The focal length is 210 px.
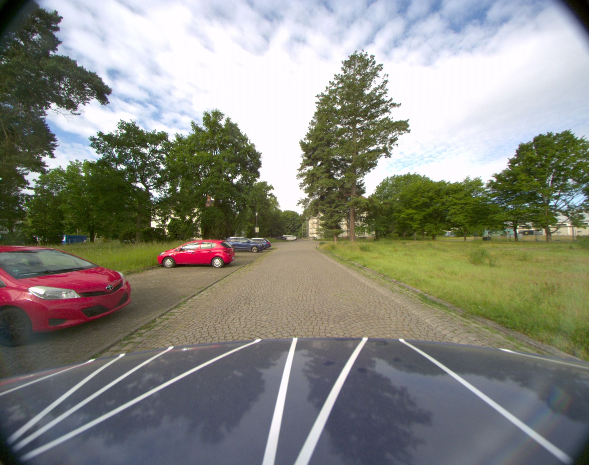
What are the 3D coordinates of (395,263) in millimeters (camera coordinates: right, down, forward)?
(5249, 1511, 10900)

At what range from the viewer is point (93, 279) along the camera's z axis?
4.18m

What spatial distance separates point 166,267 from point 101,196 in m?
24.4

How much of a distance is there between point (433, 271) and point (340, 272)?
365 centimetres

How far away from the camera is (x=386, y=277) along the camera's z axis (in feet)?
25.3

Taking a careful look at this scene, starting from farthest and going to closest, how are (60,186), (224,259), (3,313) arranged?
(60,186) → (224,259) → (3,313)

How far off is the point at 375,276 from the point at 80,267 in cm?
882

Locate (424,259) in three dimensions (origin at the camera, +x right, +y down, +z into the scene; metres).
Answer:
(7.43, 1.45, 11.91)

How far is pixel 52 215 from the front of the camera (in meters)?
36.8

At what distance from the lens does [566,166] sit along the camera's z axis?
62.2ft

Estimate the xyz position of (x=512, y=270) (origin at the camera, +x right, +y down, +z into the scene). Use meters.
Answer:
(9.56, 1.56, 9.14)

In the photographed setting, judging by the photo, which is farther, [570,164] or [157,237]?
[157,237]

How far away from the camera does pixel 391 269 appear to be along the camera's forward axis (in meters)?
8.43

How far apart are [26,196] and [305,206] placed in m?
50.2

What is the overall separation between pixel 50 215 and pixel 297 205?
4589 cm

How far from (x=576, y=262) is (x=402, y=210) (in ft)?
104

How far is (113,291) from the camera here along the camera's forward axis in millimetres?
4163

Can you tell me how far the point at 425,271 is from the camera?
8359mm

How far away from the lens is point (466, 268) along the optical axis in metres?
8.96

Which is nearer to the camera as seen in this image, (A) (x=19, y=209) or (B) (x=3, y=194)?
(B) (x=3, y=194)

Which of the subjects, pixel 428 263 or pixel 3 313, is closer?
pixel 3 313

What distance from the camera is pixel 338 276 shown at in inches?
332

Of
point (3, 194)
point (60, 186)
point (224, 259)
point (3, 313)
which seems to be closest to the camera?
point (3, 313)
